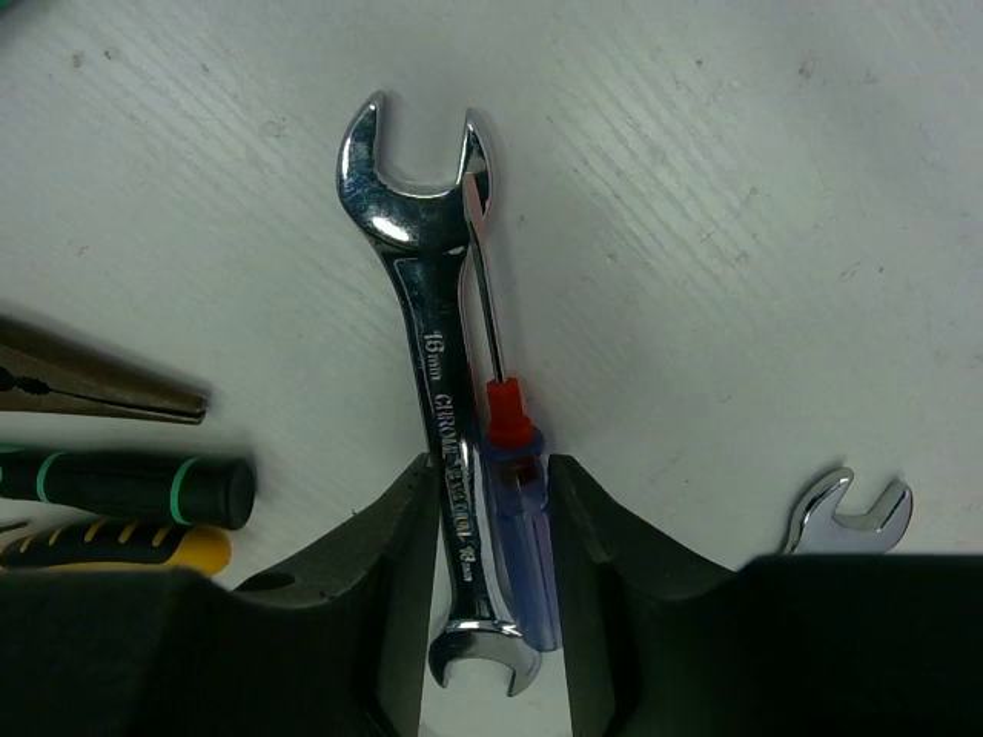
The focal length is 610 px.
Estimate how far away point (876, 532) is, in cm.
16.5
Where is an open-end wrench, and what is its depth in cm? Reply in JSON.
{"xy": [415, 226], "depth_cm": 12.8}
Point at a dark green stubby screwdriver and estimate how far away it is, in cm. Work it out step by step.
Position in the image: (165, 490)
Edge pixels: (125, 517), (129, 452)
Span in the image = sqrt((129 - 125)**2 + (517 - 452)**2) = 65 px
True span ~ 1.6 cm
Distance from the camera = focal length * true span / span in the image = 610 * 1.6 / 65 = 15.0 cm
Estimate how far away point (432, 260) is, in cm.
13.1
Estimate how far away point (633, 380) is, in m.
0.15
